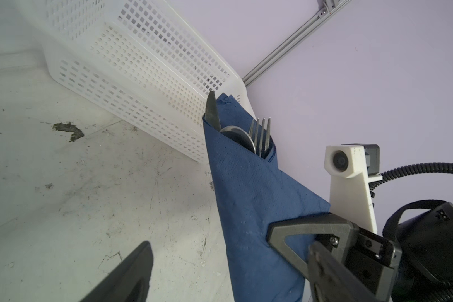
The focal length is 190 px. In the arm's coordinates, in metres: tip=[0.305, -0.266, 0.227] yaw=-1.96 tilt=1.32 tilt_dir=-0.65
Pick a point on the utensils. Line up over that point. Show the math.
Utensils: at (261, 134)
Where the gripper would land: (91, 298)
Error right in the image: about 0.029 m
Error up in the image: about 0.094 m
Image right, in the arm's axes = (cos(yaw), sin(yaw)) = (cos(-1.96), sin(-1.96)) = (-0.379, -0.925)
Image up, in the arm's axes = (-sin(yaw), cos(yaw)) = (0.925, -0.379)
Move = error right * image right + error up * image up = 0.029 * (-0.379, -0.925) + 0.094 * (0.925, -0.379) = (0.076, -0.062) m
Goal = tip + move = (0.305, -0.266) + (0.076, -0.062) = (0.381, -0.328) m
Distance to move = sqrt(0.076^2 + (-0.062)^2) = 0.098 m
Already lined up (within 0.02 m)? 0.098 >= 0.02, so no
